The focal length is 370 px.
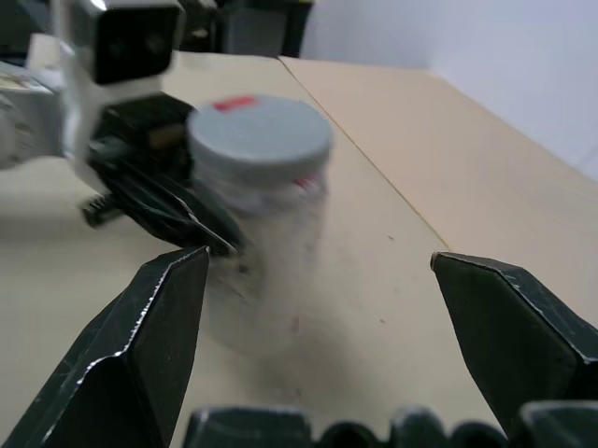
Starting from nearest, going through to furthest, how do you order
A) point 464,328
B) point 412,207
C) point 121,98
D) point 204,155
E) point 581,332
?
point 581,332 → point 464,328 → point 204,155 → point 121,98 → point 412,207

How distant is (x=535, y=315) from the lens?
0.065 m

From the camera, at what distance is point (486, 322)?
78mm

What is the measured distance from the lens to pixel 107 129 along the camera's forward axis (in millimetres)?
173

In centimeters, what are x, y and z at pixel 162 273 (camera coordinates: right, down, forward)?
(-2.6, 1.0, 7.5)

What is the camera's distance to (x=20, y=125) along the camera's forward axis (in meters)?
0.221

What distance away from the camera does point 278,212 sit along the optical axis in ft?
0.446

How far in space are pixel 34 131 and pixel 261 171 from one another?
0.620ft

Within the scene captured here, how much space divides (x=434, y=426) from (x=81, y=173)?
0.647 feet

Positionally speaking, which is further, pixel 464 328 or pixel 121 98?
pixel 121 98

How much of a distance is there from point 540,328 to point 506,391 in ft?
0.056

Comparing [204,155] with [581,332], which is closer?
[581,332]

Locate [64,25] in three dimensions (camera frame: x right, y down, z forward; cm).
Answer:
(-9.4, -8.2, 15.1)

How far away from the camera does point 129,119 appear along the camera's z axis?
0.167m

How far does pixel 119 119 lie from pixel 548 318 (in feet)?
0.567

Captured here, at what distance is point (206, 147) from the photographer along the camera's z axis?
120 millimetres

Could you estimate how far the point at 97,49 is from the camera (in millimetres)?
150

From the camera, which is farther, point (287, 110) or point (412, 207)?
point (412, 207)

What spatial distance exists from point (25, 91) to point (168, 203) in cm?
13.6

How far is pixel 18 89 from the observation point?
0.211 metres

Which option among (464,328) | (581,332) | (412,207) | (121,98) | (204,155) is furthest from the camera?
(412,207)

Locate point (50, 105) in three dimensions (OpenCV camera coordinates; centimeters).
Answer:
(-14.4, -7.1, 21.8)
